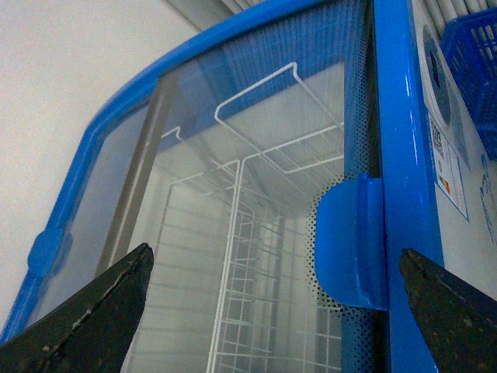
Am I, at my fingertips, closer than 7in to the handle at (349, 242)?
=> Yes
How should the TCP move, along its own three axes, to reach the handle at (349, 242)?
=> Right: 1.9in / down: 1.7in / forward: 2.4in
